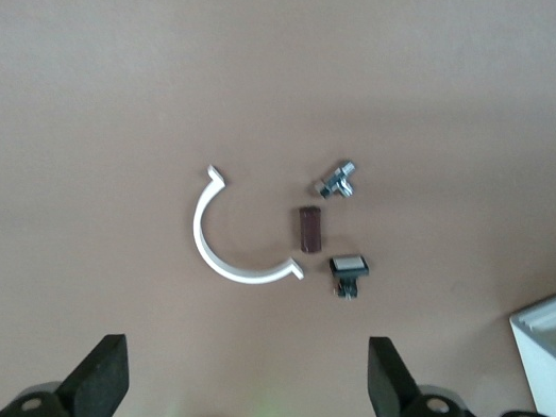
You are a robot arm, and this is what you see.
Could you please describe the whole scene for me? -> A few small objects lie near the middle of a plain beige surface: a white curved piece, a shiny metallic fitting, a dark brown cylinder and a dark green and black piece with a pale rectangular face. Two dark gripper fingers reach in from the bottom edge. Part of a white, box-like object shows at the lower right.
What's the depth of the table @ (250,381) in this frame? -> 26.0in
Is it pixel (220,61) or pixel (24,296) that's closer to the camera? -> pixel (220,61)
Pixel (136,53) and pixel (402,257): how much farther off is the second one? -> 4.6in
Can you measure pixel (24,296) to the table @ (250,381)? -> 14.2in
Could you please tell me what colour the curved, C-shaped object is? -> The curved object is white.
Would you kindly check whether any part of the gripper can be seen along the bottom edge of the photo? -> Yes, it can be seen.
